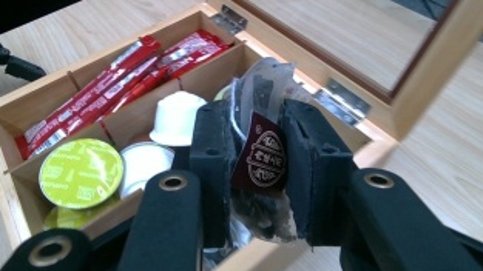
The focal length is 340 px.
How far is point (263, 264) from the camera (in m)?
0.189
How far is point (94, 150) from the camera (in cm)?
23.9
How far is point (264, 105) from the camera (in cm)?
11.2
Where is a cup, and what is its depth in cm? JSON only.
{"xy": [178, 107], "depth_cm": 25.4}
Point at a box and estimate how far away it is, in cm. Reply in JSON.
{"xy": [375, 116], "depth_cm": 23.0}
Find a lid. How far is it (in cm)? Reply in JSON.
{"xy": [81, 176], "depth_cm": 22.5}
